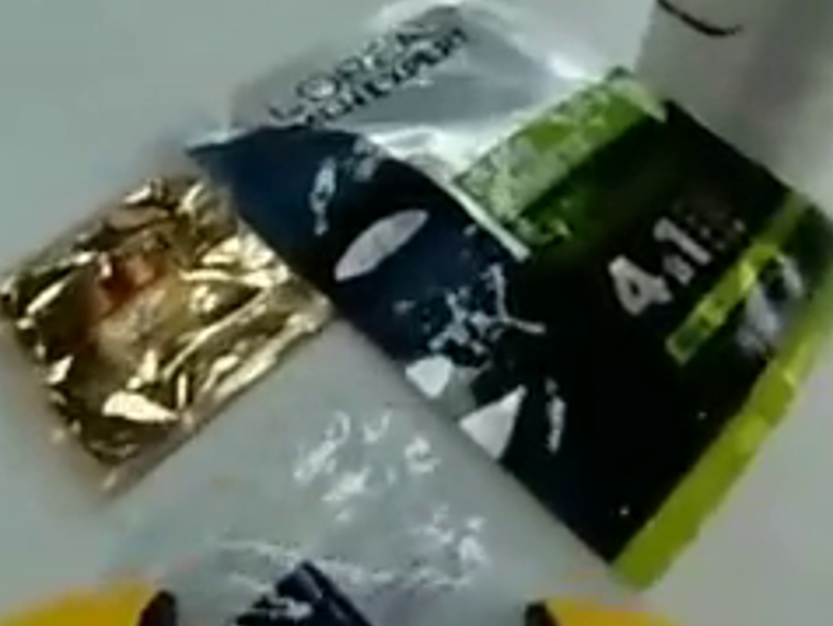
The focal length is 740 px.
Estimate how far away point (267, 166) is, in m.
0.185
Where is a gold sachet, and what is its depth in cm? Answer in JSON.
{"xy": [155, 313], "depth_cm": 15.9}
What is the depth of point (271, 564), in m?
0.130
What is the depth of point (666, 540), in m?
0.131
